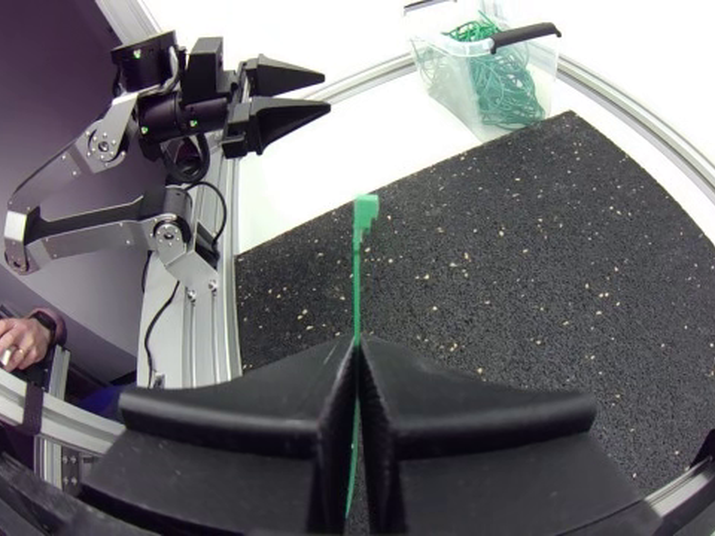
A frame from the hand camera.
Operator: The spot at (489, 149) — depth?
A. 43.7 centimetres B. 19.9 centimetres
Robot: A
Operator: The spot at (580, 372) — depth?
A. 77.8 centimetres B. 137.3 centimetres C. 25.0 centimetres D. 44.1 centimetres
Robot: C
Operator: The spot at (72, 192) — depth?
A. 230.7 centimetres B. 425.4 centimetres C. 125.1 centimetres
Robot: C
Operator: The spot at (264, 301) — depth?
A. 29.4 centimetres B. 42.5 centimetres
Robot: B
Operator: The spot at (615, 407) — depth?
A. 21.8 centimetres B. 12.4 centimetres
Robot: A
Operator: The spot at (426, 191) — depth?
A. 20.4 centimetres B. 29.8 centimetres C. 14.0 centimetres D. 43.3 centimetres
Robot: D
